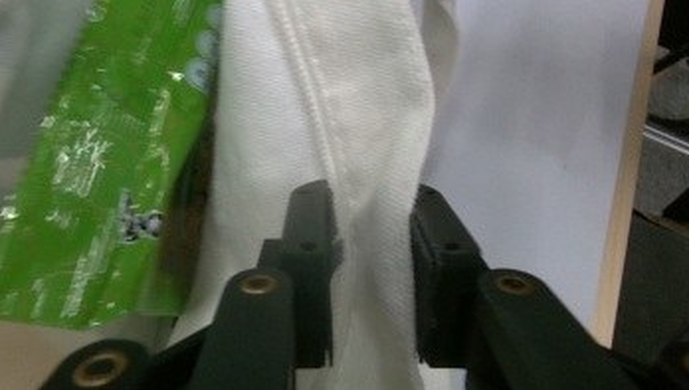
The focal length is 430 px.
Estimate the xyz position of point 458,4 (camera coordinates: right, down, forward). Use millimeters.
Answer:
(99, -167, 380)

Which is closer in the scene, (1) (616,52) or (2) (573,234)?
(2) (573,234)

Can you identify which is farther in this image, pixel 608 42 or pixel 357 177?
pixel 608 42

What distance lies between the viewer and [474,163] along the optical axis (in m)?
0.302

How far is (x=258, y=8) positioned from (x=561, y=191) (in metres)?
0.259

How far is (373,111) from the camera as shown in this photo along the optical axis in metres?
0.111

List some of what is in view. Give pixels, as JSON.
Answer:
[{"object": "green packet", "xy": [107, 151]}]

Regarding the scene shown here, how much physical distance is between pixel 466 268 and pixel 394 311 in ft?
0.072

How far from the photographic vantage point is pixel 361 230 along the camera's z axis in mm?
101

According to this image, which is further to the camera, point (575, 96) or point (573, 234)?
point (575, 96)

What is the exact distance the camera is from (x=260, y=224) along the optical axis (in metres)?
0.131

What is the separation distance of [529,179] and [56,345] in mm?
297

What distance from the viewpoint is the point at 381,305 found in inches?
3.71

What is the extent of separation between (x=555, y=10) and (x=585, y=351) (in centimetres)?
42.4

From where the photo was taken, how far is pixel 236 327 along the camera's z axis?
0.061 meters

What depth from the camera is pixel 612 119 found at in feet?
1.144

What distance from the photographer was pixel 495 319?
0.215ft

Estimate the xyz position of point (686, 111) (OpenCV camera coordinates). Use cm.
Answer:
(107.8, -26.4, 141.0)
